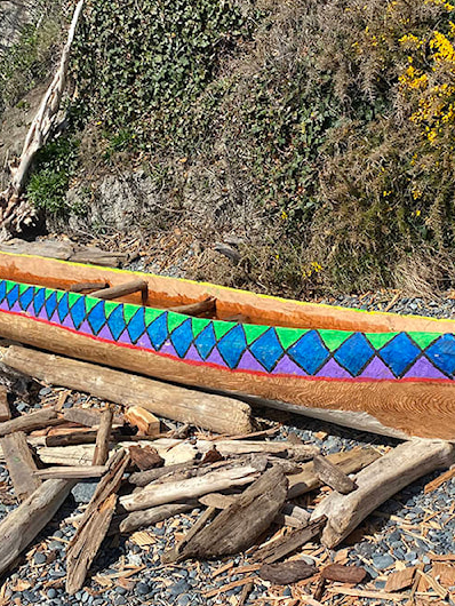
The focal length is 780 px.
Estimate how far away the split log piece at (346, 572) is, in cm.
310.7
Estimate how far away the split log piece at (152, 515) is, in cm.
352.3
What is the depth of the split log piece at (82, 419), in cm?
437.1
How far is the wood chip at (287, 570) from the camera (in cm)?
315.4
